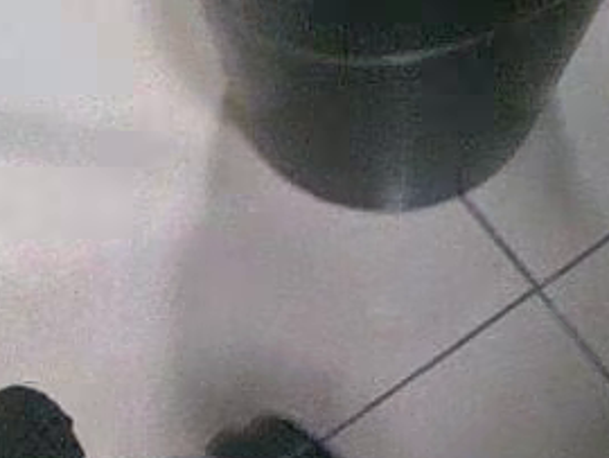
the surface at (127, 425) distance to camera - 22 in
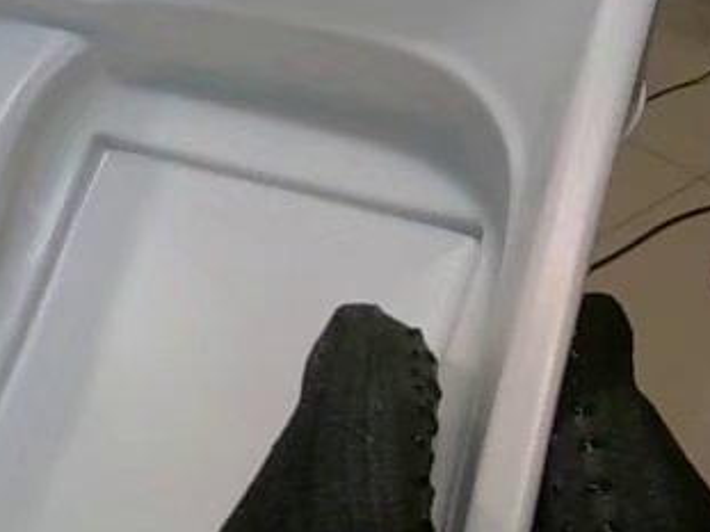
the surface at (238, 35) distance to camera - 5 in
